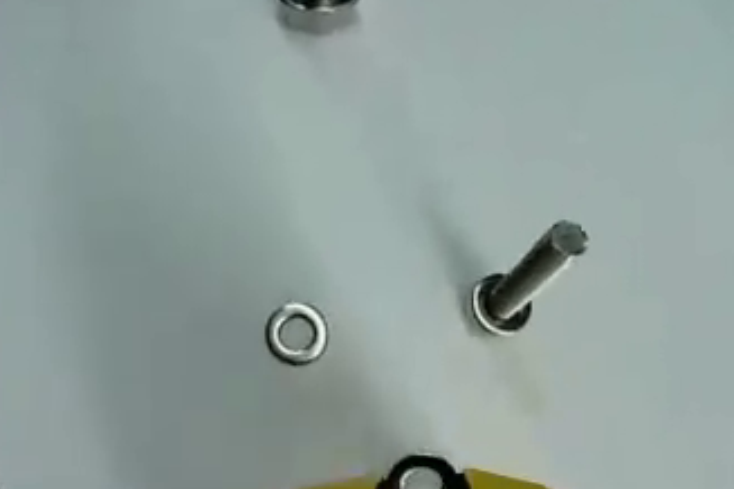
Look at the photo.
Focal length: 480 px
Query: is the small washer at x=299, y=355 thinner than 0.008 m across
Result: no
